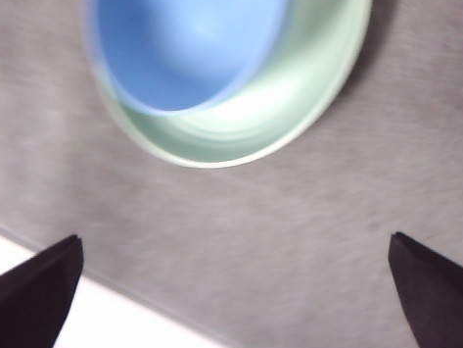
Operator: Would the fingertips end up short of the green plate located at column 250, row 125 if the gripper moved forward exactly 23 centimetres? Yes or no?
Robot: no
Operator: Is the green plate located at column 250, row 125 off the gripper's direction of travel by a distance greater than 4.2 centimetres? Yes or no?
Robot: no
